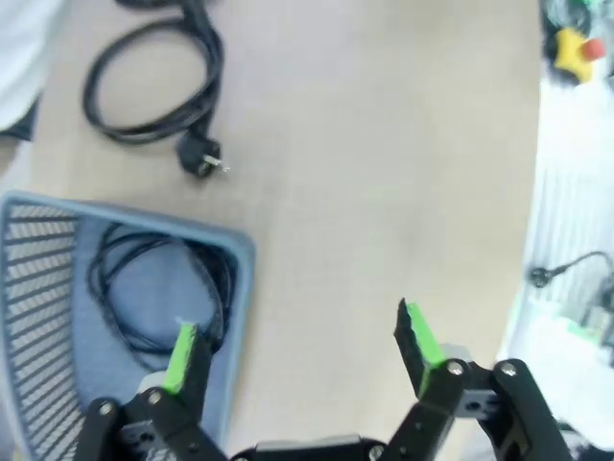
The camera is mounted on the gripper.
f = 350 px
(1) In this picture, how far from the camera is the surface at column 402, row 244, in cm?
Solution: 34.5
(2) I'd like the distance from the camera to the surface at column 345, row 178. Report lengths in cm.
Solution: 33.5
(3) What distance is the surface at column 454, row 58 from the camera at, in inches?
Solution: 12.7
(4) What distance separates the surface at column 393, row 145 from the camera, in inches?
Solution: 13.1
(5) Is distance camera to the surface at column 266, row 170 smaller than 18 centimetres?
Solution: nope
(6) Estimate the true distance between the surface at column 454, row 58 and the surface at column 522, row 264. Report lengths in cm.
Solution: 24.7
